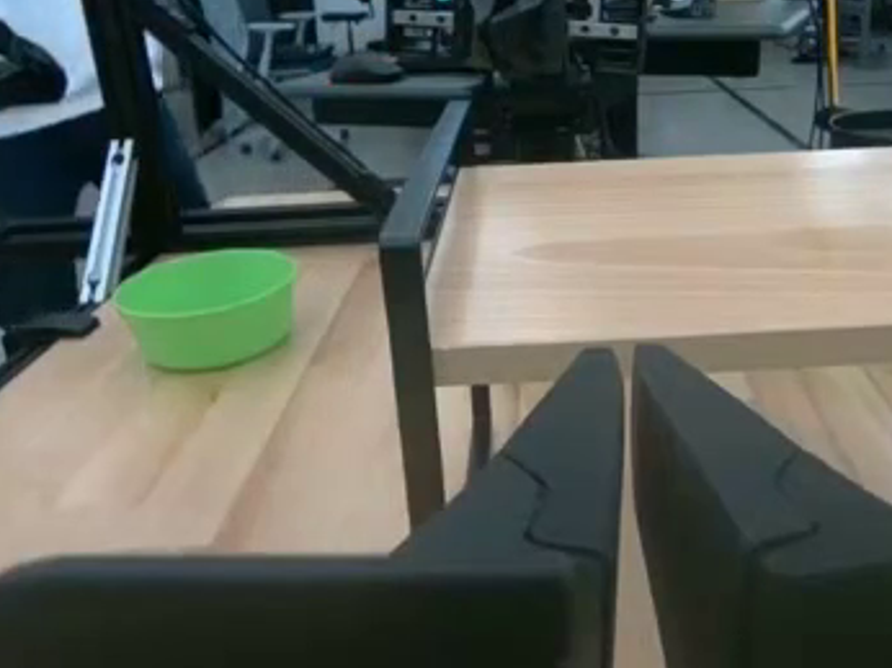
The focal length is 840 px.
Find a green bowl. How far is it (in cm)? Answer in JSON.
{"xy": [189, 339], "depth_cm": 52.2}
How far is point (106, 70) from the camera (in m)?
0.709
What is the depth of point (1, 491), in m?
0.422
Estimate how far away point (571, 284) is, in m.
0.263
